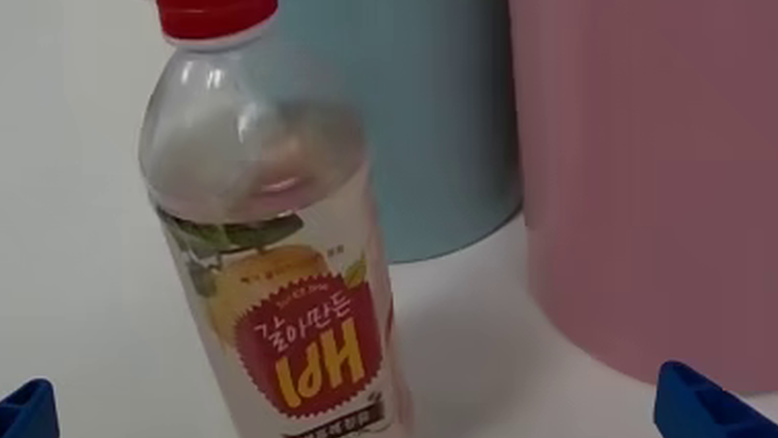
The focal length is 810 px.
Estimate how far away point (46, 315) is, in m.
0.412
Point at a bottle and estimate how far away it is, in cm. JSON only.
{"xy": [262, 190], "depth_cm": 21.4}
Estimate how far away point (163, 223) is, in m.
0.233
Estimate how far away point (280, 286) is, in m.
0.231
